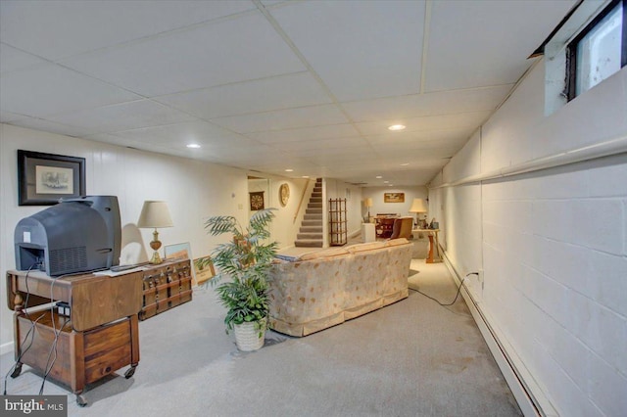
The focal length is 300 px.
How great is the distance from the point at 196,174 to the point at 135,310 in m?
3.08

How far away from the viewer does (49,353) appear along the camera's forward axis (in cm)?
221

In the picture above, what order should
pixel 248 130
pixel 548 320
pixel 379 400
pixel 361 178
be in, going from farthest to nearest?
1. pixel 361 178
2. pixel 248 130
3. pixel 379 400
4. pixel 548 320

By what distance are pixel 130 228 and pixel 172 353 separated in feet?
6.44

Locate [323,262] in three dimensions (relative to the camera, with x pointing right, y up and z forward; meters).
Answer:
(0.11, -0.57, 3.14)

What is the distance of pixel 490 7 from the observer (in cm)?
118

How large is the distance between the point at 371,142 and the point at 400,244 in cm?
142

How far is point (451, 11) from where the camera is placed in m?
1.20

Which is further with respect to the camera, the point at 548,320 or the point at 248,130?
the point at 248,130

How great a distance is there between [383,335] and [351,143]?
7.43 feet

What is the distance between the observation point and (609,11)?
3.94 feet

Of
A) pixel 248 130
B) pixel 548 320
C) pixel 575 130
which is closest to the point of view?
pixel 575 130

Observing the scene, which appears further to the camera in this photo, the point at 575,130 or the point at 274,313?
the point at 274,313

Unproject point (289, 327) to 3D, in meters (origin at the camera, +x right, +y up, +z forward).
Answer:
(-0.24, -1.21, 3.06)

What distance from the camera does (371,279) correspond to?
3.62 meters

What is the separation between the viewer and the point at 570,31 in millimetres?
1381

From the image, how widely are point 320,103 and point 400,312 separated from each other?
2.63m

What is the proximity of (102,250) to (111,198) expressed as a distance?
18.0 inches

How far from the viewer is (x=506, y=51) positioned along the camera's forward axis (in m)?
1.56

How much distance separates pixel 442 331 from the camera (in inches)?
121

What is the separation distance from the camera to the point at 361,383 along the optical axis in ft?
7.29

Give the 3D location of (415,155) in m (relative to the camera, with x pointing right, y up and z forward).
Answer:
(1.68, 0.88, 4.92)

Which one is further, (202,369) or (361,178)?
(361,178)
